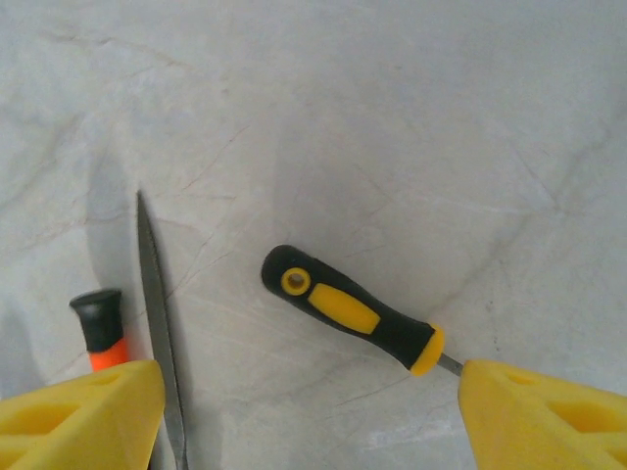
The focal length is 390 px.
- What's the distance from my viewpoint to the grey pointed blade at (x=157, y=313)? In mm, please. Use a full sentence.
- In camera coordinates, the grey pointed blade at (x=157, y=313) has a depth of 135 mm.
- What distance is the yellow-and-black tool handle at (x=354, y=312) from the camera at? In mm, please. Use a full sentence.
- Judging by eye, the yellow-and-black tool handle at (x=354, y=312) is 116 mm from the camera.
- Check whether point (x=92, y=379) lies at a greater depth than the orange-and-black handle at (x=101, y=328).
- no
- Report the depth value at point (x=493, y=176). In mm, please. Use a full sentence.
- Point (x=493, y=176) sits 122 mm from the camera.
- distance from camera to point (x=522, y=115)? In mm, please. Use a full sentence.
- From the viewpoint of this photo, point (x=522, y=115) is 119 mm away.
- So how far away from us is point (x=463, y=65) in this picture? In mm, please. Use a full sentence.
- The image puts point (x=463, y=65) at a depth of 119 mm.
- Need depth of point (x=318, y=239) from the camera. In mm, please. Use a full sentence.
- Along the camera's viewing axis, point (x=318, y=239) is 129 mm out.
